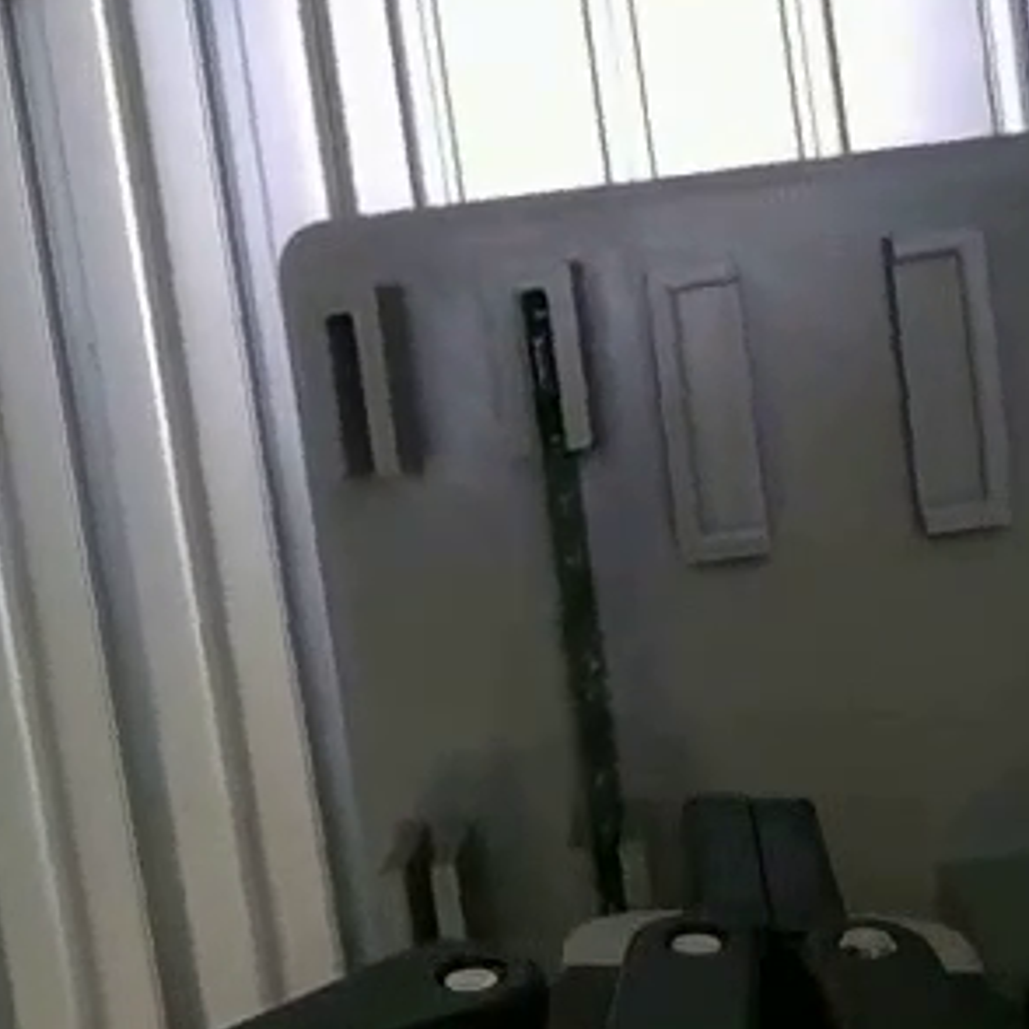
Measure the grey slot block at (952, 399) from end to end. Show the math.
Actual size ~ 5.7 cm
Endpoints: (933, 236), (968, 531)
Apparent size = sqrt((968 - 933)**2 + (531 - 236)**2) = 297 px
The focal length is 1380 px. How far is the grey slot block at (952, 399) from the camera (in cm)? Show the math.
Depth = focal length * actual size / apparent size = 1380 * 5.7 / 297 = 26.5 cm
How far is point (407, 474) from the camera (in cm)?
27.7
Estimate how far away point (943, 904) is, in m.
0.278
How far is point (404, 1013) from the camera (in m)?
0.095
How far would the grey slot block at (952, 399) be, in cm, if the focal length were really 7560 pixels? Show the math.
Depth = focal length * actual size / apparent size = 7560 * 5.7 / 297 = 145.1 cm
